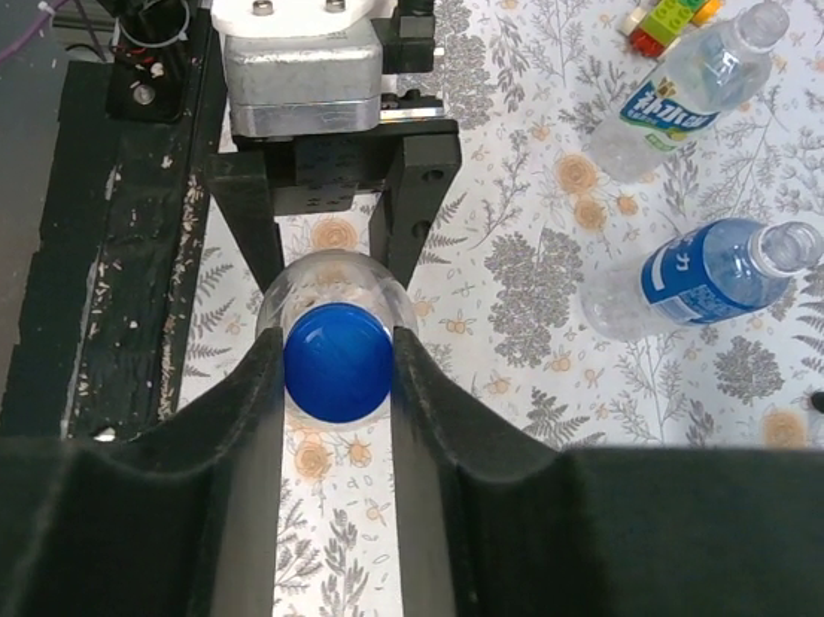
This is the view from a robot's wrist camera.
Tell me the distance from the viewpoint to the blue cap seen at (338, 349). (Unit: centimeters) About 14.2 centimeters
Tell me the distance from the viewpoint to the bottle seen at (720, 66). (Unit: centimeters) About 40.2 centimeters
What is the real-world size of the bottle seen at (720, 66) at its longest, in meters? About 0.188 meters
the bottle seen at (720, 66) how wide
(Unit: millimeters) About 57 millimeters
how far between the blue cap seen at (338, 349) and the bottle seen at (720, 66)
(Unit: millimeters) About 401 millimeters
